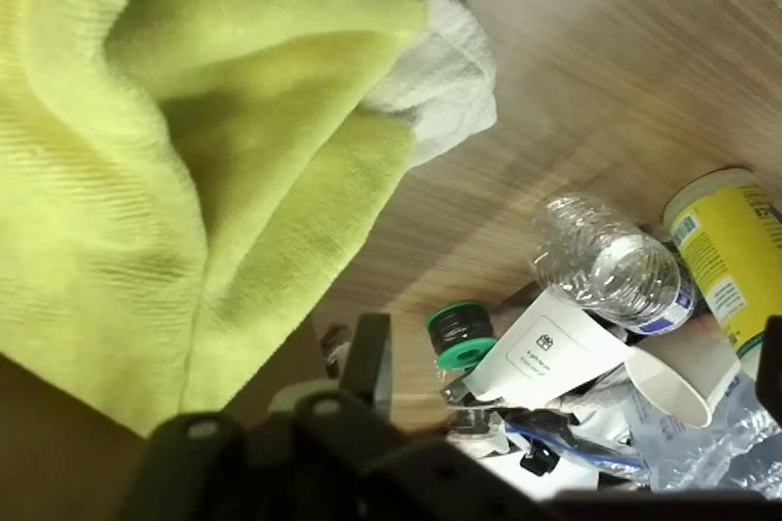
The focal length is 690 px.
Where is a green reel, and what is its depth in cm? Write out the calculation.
Pixel: (460, 336)
Opposite edges: (433, 346), (493, 327)
Apparent span = sqrt((493 - 433)^2 + (346 - 327)^2) = 63 px
Real span: about 4.5 cm
Distance = focal length * real span / apparent span = 690 * 4.5 / 63 = 49.3 cm
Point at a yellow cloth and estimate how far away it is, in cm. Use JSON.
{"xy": [13, 154], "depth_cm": 16.4}
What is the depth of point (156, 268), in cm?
19.2
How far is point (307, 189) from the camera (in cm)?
23.7
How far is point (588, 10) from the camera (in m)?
0.296
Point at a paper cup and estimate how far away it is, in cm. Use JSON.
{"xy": [694, 355], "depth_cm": 57.4}
